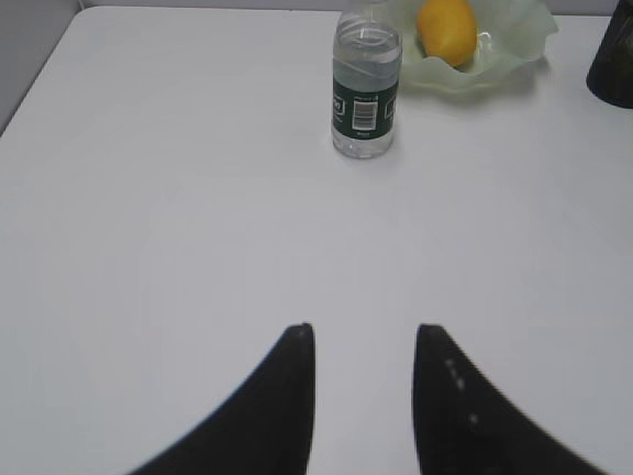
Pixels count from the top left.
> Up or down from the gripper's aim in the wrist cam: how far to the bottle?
Up: 43 mm.
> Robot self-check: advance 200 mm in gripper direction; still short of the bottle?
Yep.
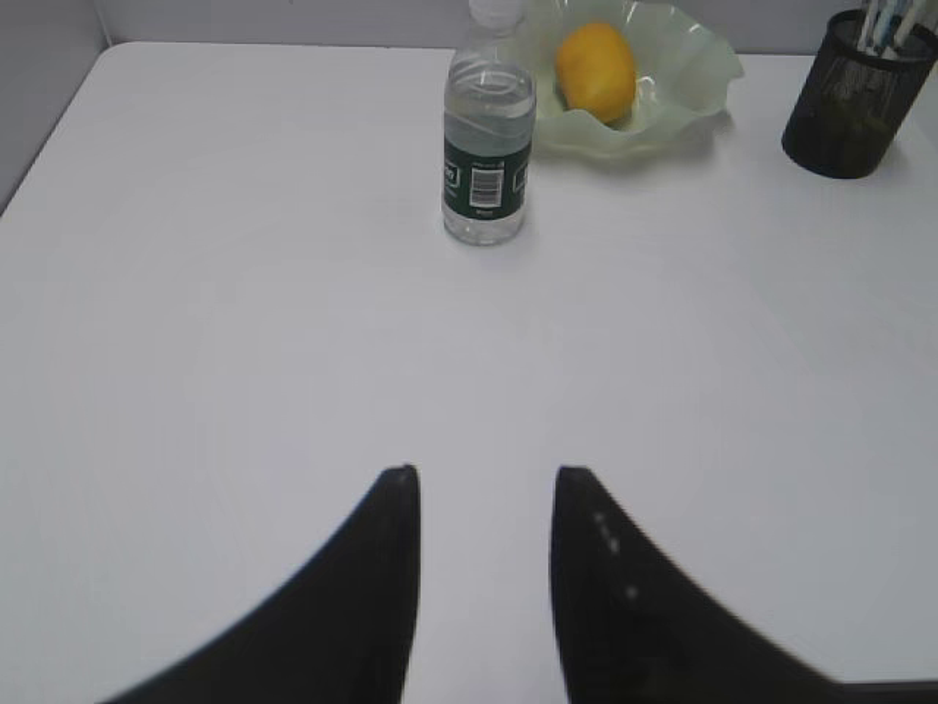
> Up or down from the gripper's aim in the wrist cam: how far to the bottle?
Up: 47 mm.
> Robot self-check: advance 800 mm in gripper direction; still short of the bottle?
Nope.
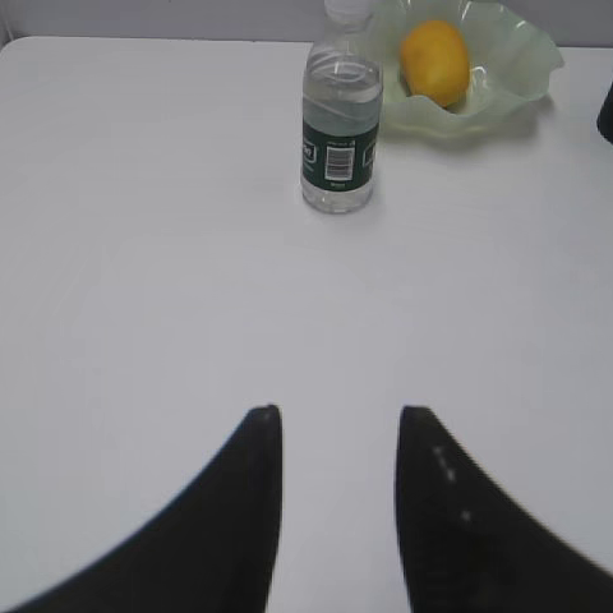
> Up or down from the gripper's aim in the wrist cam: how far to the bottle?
Up: 43 mm.
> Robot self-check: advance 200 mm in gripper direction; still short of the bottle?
Yep.
